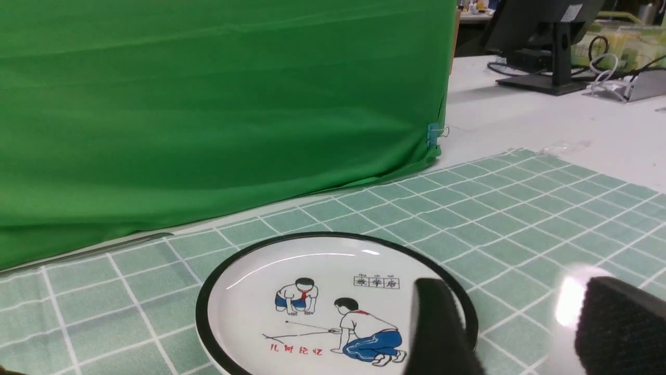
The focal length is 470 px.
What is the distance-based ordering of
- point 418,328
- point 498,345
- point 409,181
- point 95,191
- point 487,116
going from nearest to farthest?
point 418,328 < point 498,345 < point 95,191 < point 409,181 < point 487,116

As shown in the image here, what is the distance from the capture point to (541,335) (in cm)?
33.9

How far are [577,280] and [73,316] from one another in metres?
0.399

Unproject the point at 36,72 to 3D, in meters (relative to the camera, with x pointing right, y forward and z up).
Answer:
(-0.222, 0.351, 0.090)

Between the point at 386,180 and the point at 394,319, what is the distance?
0.276 meters

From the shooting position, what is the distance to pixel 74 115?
373mm

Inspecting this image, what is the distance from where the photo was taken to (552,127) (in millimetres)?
877

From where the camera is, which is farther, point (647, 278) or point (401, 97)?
point (401, 97)

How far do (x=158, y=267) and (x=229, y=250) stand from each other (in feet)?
0.196

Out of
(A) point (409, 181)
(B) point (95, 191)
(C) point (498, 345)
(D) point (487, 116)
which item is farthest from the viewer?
(D) point (487, 116)

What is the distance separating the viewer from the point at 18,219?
1.193 feet

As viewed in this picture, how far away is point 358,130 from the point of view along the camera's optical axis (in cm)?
56.7

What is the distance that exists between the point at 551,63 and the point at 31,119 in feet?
4.338

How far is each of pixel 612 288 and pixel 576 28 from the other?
1.391 meters

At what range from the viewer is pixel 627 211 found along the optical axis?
1.801 ft

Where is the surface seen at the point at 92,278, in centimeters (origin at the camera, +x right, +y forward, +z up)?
(-18.7, 36.6, -6.6)

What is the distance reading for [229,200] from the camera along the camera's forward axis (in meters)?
0.476

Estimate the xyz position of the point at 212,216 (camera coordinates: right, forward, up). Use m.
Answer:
(-0.121, 0.466, -0.023)

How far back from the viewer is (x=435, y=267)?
0.369 m

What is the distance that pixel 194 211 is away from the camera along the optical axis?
0.454 m

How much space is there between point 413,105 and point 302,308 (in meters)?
0.359

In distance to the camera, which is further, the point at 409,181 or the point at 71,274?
the point at 409,181

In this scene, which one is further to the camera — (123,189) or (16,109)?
(123,189)
